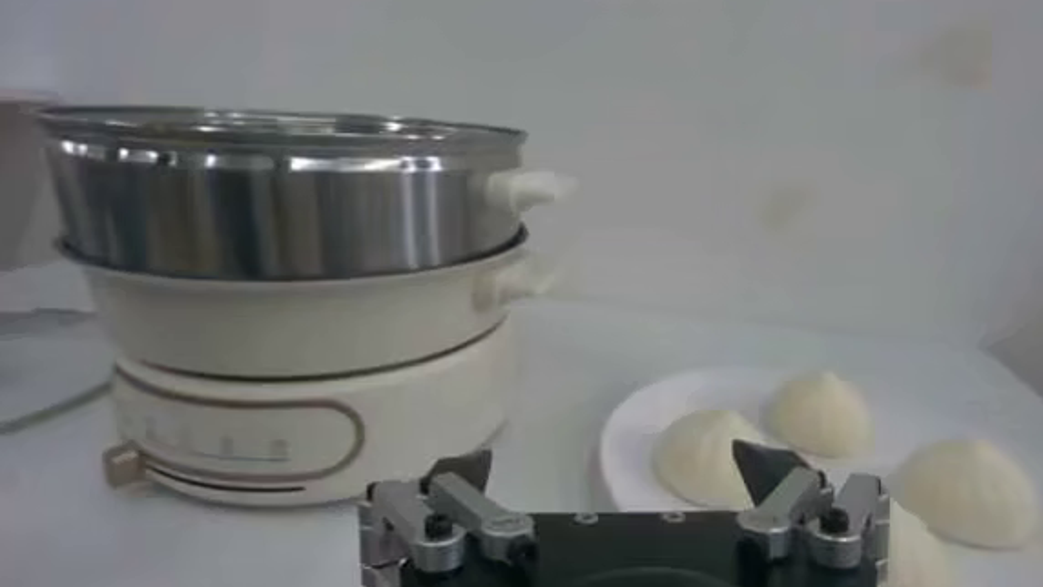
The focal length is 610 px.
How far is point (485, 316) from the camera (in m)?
0.400
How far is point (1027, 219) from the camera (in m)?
0.652
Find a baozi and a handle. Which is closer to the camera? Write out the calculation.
Baozi: at (815, 418), depth ≈ 46.5 cm
Handle: at (520, 190), depth ≈ 36.8 cm
Compare the depths: 36.8 < 46.5
Closer: handle
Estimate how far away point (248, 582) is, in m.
0.317
